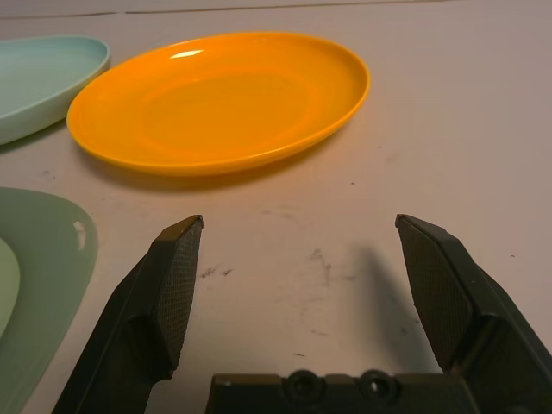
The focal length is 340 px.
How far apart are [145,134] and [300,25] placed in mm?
249

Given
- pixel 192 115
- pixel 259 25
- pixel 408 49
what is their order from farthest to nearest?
1. pixel 259 25
2. pixel 408 49
3. pixel 192 115

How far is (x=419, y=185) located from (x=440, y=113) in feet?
0.244

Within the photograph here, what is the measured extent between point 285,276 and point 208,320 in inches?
1.41

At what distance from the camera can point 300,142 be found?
0.589 ft

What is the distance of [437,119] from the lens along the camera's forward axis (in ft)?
0.712

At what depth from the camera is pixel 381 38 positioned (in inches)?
12.83

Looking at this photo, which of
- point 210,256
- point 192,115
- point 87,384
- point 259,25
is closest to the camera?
point 87,384

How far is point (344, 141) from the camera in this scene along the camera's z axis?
208mm

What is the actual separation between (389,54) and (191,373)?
0.293 metres

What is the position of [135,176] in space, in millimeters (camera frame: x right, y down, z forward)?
(-81, -18, 202)

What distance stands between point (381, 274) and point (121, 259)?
0.385 feet

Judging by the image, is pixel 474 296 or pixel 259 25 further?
pixel 259 25

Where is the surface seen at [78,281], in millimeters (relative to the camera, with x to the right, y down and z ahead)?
(-86, 33, 149)

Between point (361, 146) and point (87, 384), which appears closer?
point (87, 384)

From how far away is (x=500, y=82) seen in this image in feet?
0.797

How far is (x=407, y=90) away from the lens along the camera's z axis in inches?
9.68

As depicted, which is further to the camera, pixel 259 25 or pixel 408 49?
pixel 259 25

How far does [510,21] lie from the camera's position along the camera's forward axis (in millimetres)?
321

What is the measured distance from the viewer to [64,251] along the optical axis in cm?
16.3

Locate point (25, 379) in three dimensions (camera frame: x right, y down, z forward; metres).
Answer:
(-0.087, 0.061, 0.119)

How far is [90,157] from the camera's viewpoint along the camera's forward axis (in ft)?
0.724

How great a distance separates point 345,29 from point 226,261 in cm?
31.3
